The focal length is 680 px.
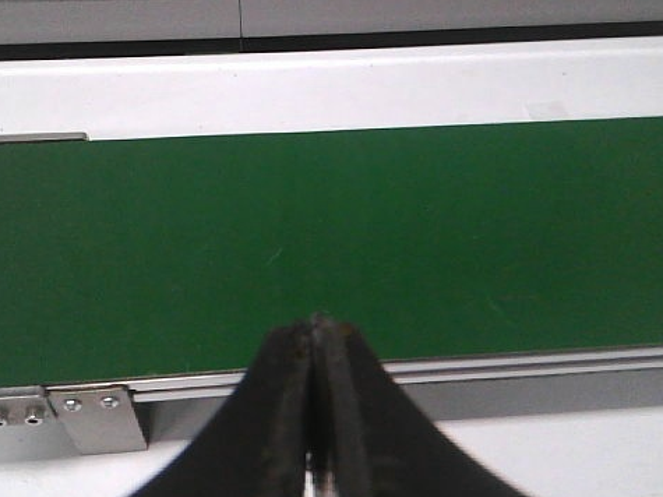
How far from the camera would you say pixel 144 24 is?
510mm

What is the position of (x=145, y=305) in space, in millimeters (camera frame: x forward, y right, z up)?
(317, -86, -26)

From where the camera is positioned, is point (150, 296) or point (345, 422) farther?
point (150, 296)

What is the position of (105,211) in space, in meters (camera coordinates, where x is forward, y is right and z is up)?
(0.349, -0.117, 0.019)

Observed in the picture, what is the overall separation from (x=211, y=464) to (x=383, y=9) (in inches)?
19.56

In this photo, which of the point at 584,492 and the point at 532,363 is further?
the point at 584,492

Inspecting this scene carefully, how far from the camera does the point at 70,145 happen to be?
0.375m

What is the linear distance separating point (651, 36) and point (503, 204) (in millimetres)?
310

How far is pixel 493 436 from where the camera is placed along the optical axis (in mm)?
363

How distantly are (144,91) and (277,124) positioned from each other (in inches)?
4.12

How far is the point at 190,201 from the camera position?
35.6 cm

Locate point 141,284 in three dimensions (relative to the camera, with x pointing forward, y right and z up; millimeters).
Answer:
(324, -90, -17)

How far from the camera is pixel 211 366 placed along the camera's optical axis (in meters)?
0.300

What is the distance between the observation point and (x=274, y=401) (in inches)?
3.47

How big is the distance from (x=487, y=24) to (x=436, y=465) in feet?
1.730

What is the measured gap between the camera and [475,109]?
0.510 m

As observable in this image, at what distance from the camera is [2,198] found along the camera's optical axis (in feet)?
1.151

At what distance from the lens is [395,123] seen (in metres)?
0.496

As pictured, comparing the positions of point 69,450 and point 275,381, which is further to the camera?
point 69,450

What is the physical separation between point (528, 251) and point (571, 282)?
25 mm

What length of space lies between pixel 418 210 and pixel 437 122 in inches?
6.29

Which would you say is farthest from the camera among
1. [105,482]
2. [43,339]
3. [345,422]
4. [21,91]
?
[21,91]

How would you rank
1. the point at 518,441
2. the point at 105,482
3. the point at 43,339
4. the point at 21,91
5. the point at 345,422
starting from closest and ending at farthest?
the point at 345,422 → the point at 43,339 → the point at 105,482 → the point at 518,441 → the point at 21,91
